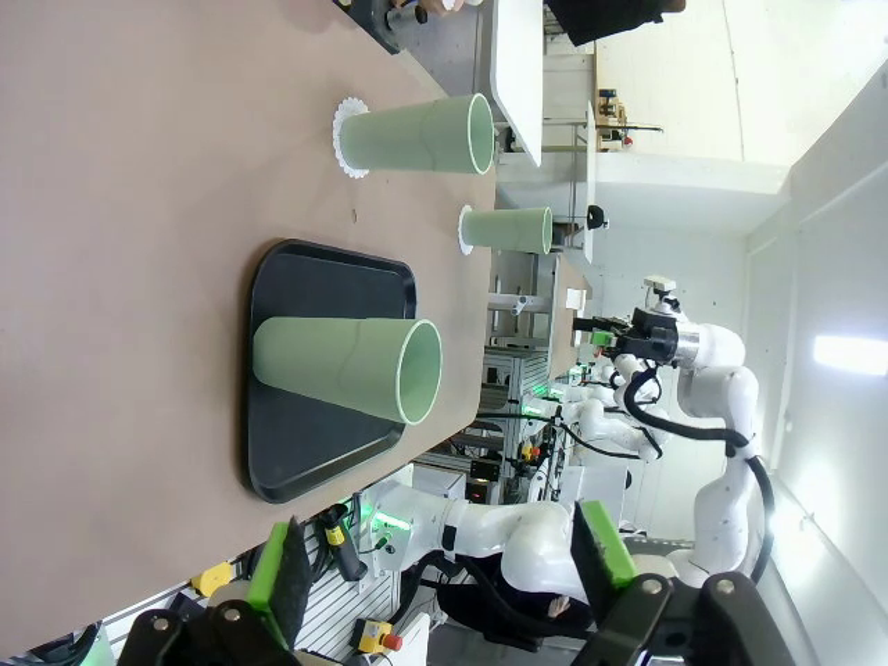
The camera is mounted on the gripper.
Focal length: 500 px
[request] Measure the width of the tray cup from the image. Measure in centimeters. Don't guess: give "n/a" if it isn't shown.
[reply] about 7.2 centimeters
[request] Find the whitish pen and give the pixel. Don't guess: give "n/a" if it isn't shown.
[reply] n/a
